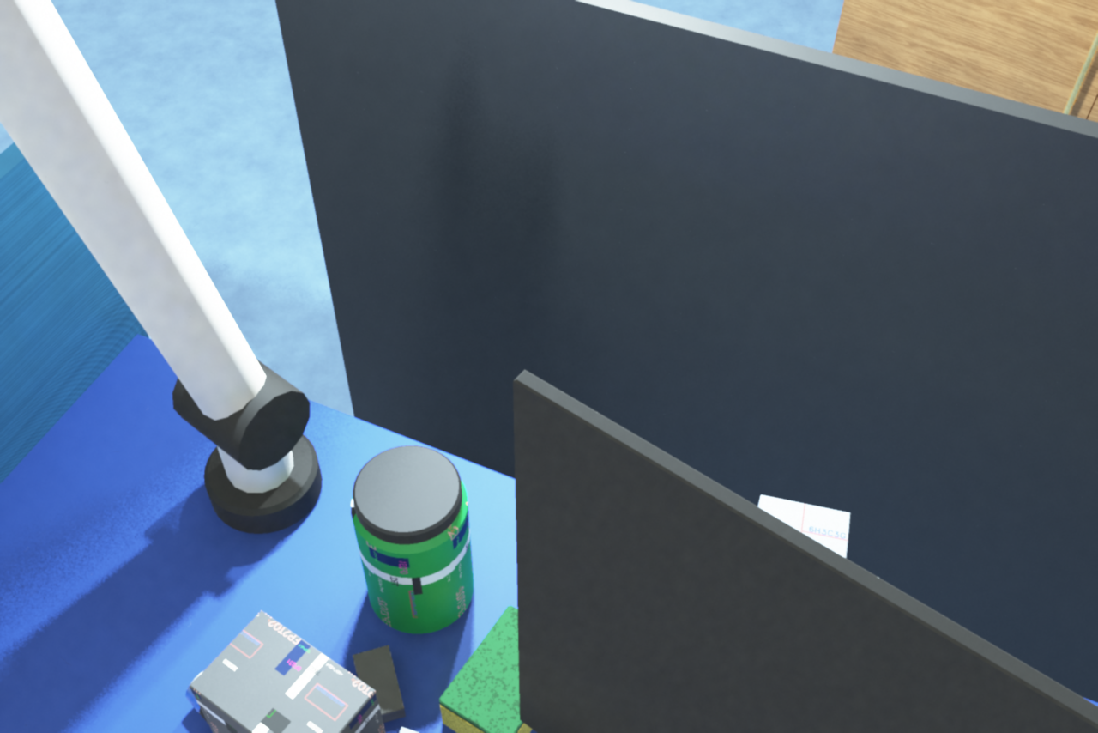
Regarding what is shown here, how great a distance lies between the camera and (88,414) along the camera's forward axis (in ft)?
3.452

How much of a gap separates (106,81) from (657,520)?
232.6 cm

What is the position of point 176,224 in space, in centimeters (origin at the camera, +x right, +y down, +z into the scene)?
(-23.4, -8.9, 73.6)

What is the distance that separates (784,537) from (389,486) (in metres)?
0.439

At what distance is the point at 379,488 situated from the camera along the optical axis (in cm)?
83.0

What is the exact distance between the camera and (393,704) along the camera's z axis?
2.832ft

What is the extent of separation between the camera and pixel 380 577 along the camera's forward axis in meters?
0.856

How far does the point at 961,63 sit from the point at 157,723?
1.682 m

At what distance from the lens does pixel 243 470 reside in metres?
0.934

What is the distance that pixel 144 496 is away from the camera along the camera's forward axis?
996 mm

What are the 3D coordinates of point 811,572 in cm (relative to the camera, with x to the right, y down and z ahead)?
(9.9, 7.8, 44.4)

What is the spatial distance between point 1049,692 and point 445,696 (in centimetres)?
51.8

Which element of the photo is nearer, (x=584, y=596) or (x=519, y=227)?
(x=584, y=596)

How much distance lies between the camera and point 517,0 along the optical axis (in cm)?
105.2

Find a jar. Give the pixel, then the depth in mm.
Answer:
(413, 538), 811 mm

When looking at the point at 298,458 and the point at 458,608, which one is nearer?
the point at 458,608

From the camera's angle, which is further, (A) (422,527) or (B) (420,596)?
(B) (420,596)

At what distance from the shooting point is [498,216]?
1.267 metres
